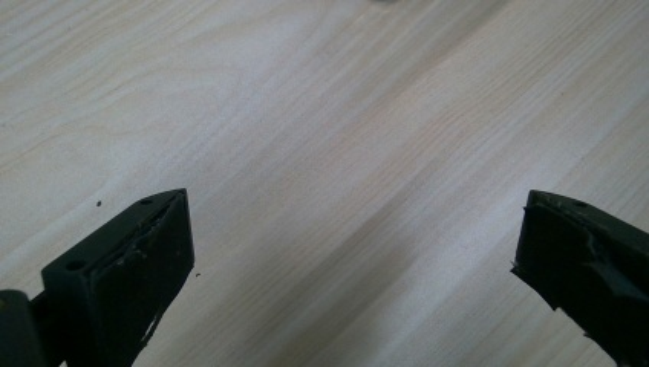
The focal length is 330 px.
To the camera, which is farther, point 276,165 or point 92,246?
point 276,165

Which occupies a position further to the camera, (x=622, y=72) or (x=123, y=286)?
(x=622, y=72)

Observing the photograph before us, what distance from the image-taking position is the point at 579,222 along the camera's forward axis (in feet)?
0.224

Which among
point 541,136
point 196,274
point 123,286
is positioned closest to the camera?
point 123,286

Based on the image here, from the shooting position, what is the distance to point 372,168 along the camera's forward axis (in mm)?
141

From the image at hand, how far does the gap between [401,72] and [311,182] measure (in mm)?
66

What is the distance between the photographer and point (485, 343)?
132 millimetres

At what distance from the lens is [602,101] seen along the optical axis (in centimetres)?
15.7

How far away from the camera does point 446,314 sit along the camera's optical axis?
133 mm

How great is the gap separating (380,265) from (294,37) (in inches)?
4.19

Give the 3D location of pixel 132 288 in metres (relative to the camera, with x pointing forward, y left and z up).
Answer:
(0.063, 0.037, -0.020)

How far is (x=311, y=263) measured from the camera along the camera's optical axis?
0.434ft

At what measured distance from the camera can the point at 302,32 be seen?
0.150m

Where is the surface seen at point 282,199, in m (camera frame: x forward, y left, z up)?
(0.136, 0.017, -0.006)

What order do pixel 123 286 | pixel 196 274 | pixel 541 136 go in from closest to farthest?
pixel 123 286, pixel 196 274, pixel 541 136

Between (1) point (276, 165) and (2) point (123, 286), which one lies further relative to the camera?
(1) point (276, 165)

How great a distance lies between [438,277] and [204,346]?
9.5 cm

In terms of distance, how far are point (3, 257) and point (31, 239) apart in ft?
0.035

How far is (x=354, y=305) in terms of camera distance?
0.131 metres

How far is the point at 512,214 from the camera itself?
143mm

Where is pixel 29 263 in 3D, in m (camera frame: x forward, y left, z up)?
(0.124, 0.111, -0.030)

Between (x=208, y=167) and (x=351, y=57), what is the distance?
7.9cm

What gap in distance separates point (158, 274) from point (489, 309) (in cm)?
12.5
